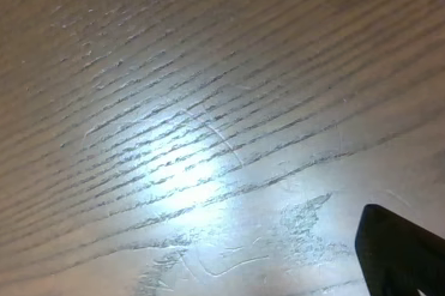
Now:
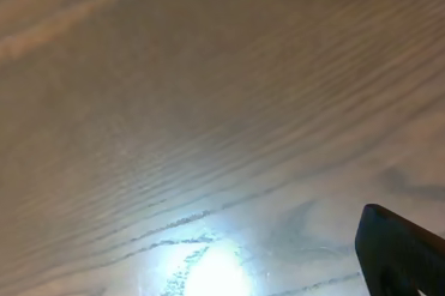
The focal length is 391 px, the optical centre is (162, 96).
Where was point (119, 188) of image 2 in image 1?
[54, 183]
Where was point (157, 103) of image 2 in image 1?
[99, 60]
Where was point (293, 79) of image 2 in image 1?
[321, 16]
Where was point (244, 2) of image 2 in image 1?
out of view
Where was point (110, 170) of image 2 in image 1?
[38, 160]
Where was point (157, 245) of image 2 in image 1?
[116, 250]
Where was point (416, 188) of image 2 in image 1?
out of view
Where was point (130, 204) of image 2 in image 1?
[72, 202]
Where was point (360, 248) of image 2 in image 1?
on the gripper
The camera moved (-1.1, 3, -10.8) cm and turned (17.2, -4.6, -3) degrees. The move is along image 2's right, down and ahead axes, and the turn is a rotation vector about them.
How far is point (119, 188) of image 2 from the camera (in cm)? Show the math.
Same point in image 1: (54, 183)
Lens distortion: small
With the camera's turn undone = (54, 183) rotated by (-17.2, 4.6, 3) degrees = (68, 310)
Shift in y = 310 - 188 = 122 px
Pixels from centre = 310 - 96 = 214 px
Depth = (focal length · move down - pixels from centre · move ahead) / shift = (391 · 3 - 214 · (-10.8)) / 122 = (1173 - (-2311.2)) / 122 = 3484.2 / 122 = 28.6 cm
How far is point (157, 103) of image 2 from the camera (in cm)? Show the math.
Same point in image 1: (99, 60)
Lens distortion: small
With the camera's turn undone = (99, 60) rotated by (-17.2, 4.6, 3) degrees = (129, 176)
Shift in y = 176 - 103 = 73 px
Pixels from centre = 176 - 96 = 80 px
Depth = (focal length · move down - pixels from centre · move ahead) / shift = (391 · 3 - 80 · (-10.8)) / 73 = (1173 - (-864)) / 73 = 2037 / 73 = 27.9 cm
